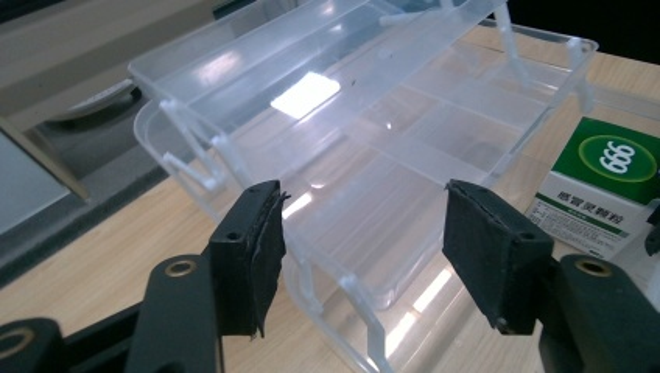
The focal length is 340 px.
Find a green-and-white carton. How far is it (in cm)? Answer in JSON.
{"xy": [598, 187], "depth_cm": 25.9}
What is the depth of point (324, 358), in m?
0.280
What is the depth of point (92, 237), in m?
0.392
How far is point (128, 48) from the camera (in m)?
1.170
